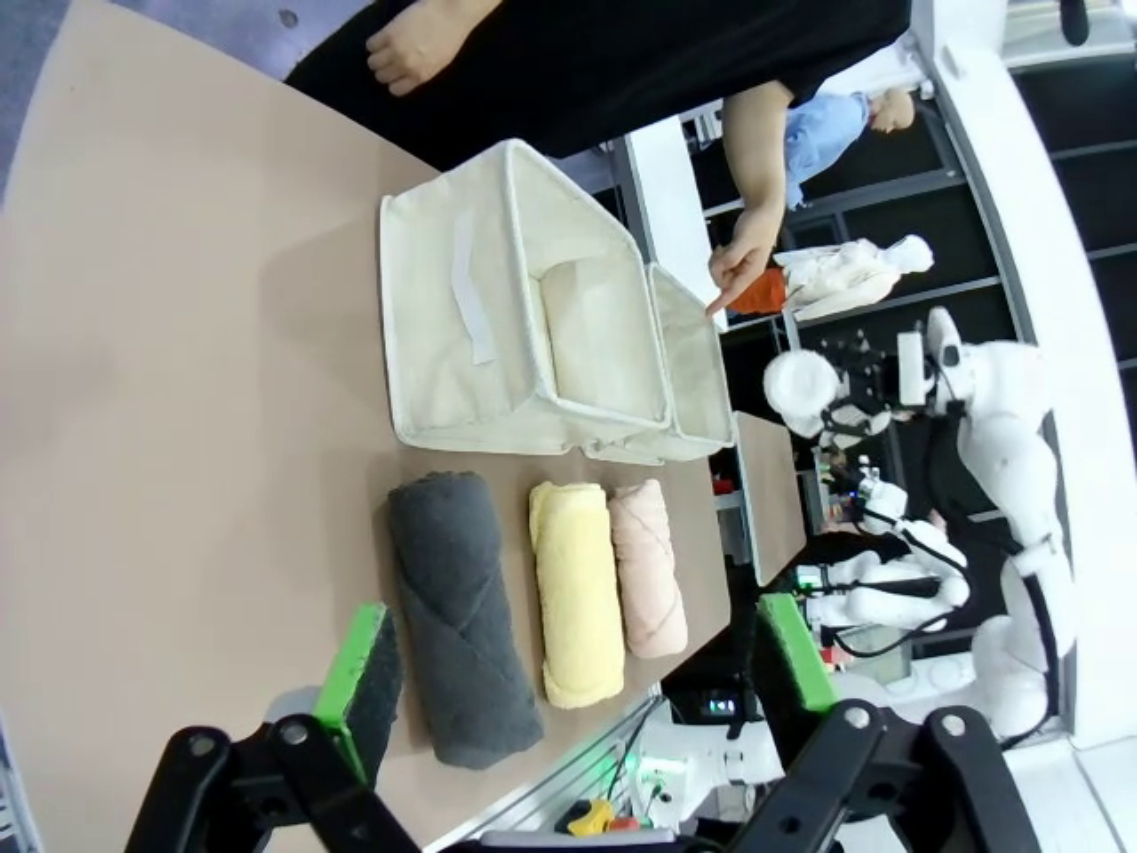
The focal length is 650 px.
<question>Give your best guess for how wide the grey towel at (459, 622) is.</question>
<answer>7.4 cm</answer>
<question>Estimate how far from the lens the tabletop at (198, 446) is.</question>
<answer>32.7 cm</answer>
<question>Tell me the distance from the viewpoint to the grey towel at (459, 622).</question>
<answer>41.5 cm</answer>
